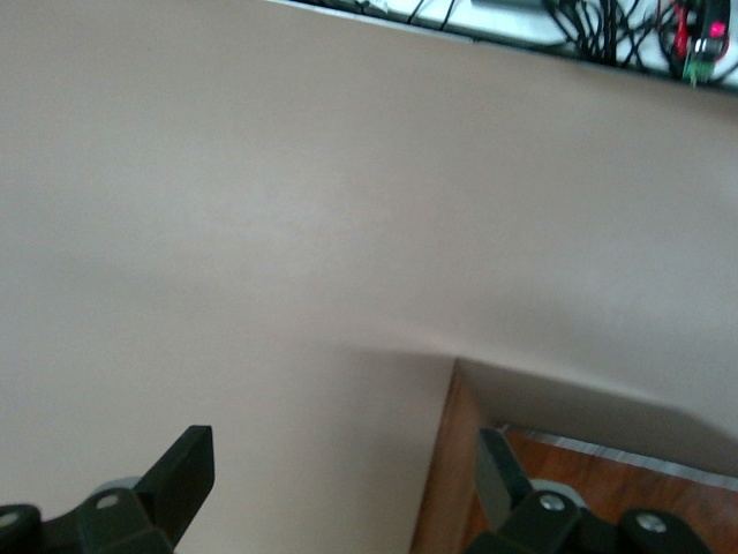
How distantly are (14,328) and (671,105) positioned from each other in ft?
2.71

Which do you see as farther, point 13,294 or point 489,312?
point 13,294

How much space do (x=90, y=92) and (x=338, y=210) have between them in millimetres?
335

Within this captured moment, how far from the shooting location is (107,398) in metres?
0.55

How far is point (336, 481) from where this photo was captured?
535 mm

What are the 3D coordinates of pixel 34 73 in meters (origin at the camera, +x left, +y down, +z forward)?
(0.411, -0.253, 0.539)

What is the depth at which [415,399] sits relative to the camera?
0.52 metres

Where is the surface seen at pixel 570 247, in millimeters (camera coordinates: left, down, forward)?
(-224, -39, 506)

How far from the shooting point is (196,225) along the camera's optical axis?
1.751 ft

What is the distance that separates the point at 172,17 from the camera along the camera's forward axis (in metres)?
0.53

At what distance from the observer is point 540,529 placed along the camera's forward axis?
0.312ft

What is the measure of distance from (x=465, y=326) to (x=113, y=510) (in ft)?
1.47

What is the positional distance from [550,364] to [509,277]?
0.363 feet

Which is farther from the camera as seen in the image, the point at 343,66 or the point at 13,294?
the point at 13,294

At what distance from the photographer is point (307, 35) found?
1.698 feet

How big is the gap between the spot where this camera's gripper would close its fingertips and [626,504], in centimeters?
25.0

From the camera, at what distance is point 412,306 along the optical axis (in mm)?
520

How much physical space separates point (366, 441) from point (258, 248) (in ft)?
0.86

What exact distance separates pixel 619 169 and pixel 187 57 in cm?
51.9

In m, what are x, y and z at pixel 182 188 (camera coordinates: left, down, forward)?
(0.227, -0.112, 0.533)

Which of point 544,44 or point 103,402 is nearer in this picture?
point 544,44

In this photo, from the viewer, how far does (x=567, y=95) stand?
50.1cm

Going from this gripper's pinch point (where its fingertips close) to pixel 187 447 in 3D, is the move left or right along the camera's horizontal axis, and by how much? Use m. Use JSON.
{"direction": "left", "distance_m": 0.045}

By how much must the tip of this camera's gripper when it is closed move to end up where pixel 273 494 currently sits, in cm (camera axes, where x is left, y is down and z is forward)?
(11.0, 19.6, 37.7)

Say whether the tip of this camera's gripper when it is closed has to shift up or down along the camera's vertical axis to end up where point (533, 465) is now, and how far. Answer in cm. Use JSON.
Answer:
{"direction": "down", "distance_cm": 6.5}
